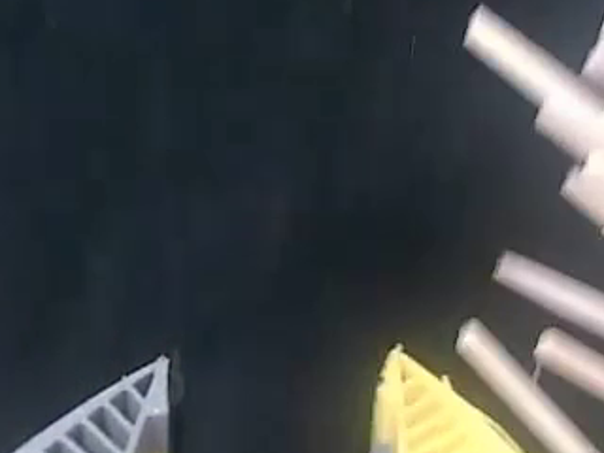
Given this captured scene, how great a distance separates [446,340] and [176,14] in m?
0.097

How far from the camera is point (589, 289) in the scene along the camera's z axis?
19.9 centimetres

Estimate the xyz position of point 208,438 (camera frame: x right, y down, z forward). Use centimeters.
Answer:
(-2.1, 4.8, 19.3)

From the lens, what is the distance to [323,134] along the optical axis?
7.79 inches

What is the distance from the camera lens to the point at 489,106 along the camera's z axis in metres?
0.200

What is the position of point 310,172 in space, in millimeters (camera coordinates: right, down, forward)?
(2, -12, 197)

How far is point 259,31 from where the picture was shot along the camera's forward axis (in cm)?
19.8

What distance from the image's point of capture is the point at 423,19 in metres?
0.200

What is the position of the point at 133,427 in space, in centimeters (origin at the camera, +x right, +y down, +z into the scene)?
(-2.3, 2.7, 11.4)

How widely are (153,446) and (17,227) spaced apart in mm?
92

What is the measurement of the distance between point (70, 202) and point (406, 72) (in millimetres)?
82

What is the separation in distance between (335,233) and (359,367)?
0.102ft

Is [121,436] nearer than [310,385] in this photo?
Yes

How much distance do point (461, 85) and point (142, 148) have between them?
74 millimetres

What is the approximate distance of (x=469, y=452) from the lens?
4.31 inches

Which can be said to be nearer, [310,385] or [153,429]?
[153,429]

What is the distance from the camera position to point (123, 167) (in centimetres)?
19.5

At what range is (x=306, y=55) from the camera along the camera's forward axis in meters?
0.199

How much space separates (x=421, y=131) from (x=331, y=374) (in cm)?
6.0

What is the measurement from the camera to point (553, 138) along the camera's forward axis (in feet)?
0.655

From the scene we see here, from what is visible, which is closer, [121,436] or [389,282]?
[121,436]
